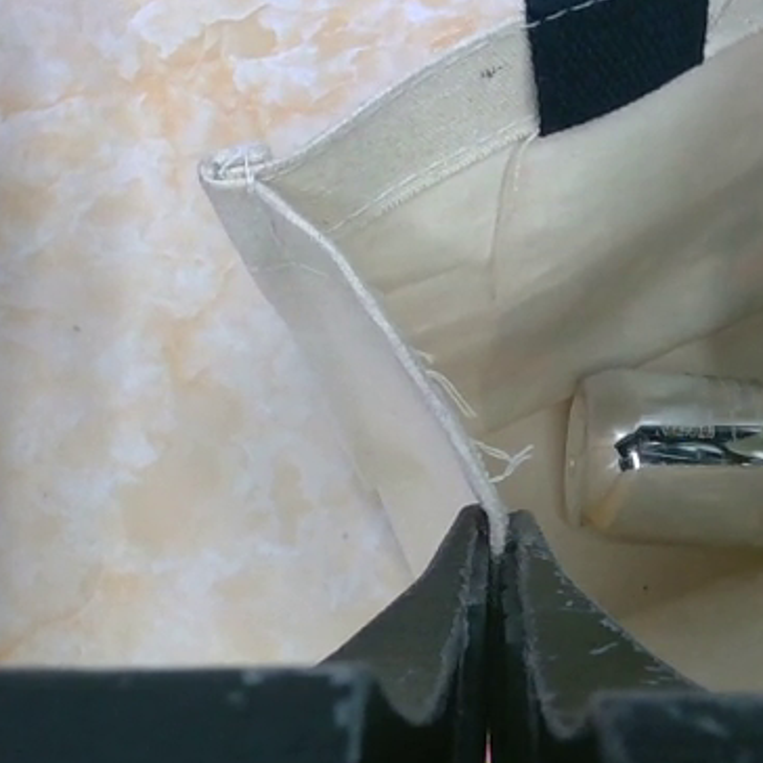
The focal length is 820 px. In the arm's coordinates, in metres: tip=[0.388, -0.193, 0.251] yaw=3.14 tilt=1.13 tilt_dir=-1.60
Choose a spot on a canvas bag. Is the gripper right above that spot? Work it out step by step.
Canvas bag: at (728, 120)
Where the gripper would land: (485, 597)
Gap right in the picture ≈ 0.063 m
Gap up in the picture ≈ 0.113 m
Picture right, in the arm's axes = (cos(yaw), sin(yaw)) = (cos(3.14), sin(3.14)) = (-1.000, 0.002)
Picture up, in the arm's axes = (-sin(yaw), cos(yaw)) = (-0.002, -1.000)
Move = gap right * picture right + gap up * picture up = 0.063 * (-1.000, 0.002) + 0.113 * (-0.002, -1.000) = (-0.063, -0.113) m
Goal = tip + move = (0.388, -0.193) + (-0.063, -0.113) = (0.325, -0.306) m
Length of the move = sqrt((-0.063)^2 + (-0.113)^2) = 0.129 m
Lined up (within 0.02 m)? 0.129 >= 0.02, so no
